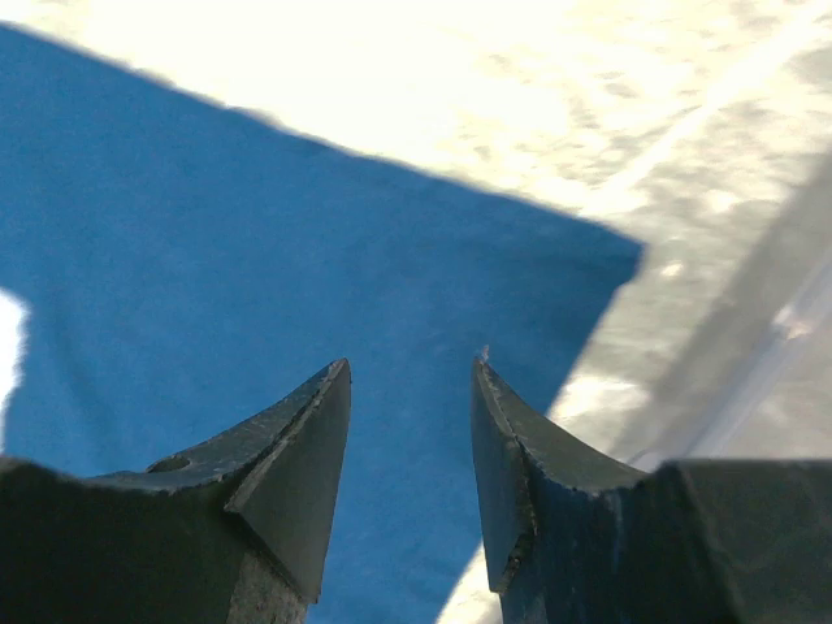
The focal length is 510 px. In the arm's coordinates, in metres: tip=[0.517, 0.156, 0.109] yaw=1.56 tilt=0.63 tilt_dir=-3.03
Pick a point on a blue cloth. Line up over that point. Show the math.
Blue cloth: pixel (200, 254)
Going straight down, the gripper lands at: (435, 302)
Offset right in the picture: about -0.111 m
Offset up in the picture: about 0.022 m
Picture right, in the arm's axes = (cos(yaw), sin(yaw)) = (cos(1.56), sin(1.56)) = (0.011, 1.000)
Picture up, in the arm's axes = (-sin(yaw), cos(yaw)) = (-1.000, 0.011)
Move = offset right * picture right + offset up * picture up = -0.111 * (0.011, 1.000) + 0.022 * (-1.000, 0.011) = (-0.023, -0.111) m
Goal = tip + move = (0.517, 0.156) + (-0.023, -0.111) = (0.494, 0.045) m
Length of the move = sqrt((-0.023)^2 + (-0.111)^2) = 0.113 m
Already lined up (within 0.02 m)? 0.113 >= 0.02, so no
